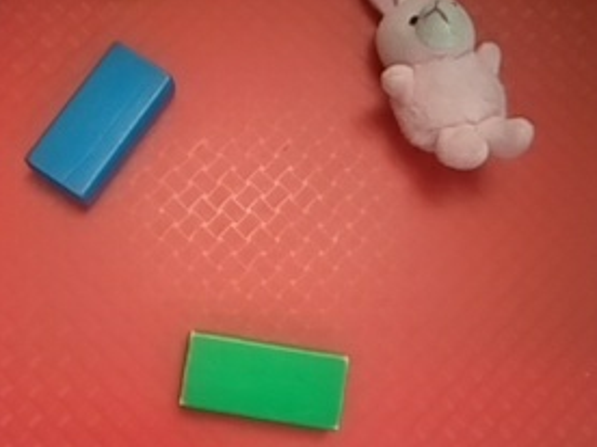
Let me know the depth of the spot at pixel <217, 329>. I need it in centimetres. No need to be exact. Approx. 29 cm
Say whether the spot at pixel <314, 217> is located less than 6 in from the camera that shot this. No
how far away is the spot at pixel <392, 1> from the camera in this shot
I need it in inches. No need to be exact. Approx. 13 in
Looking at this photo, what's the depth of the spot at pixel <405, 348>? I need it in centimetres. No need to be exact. Approx. 30 cm
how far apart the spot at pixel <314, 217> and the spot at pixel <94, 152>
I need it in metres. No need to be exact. Approx. 0.09 m
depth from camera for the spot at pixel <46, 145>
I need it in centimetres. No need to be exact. Approx. 28 cm
